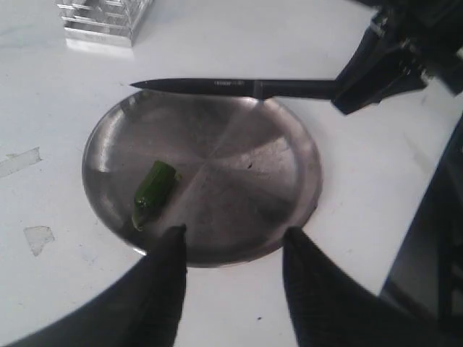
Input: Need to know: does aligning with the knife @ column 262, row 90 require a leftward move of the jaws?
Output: No
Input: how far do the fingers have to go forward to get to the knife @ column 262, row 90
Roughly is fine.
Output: ~19cm
